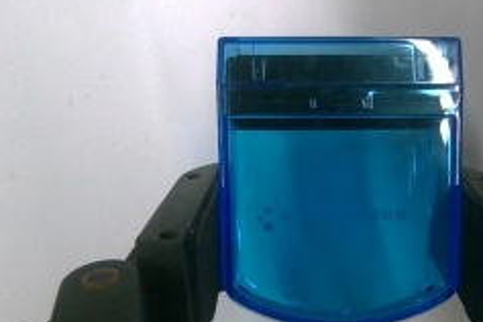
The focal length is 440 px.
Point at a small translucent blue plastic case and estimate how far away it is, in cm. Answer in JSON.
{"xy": [339, 106], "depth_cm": 8.7}
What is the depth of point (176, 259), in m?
0.071
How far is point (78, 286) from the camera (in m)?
0.067
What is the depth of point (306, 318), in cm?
8.8
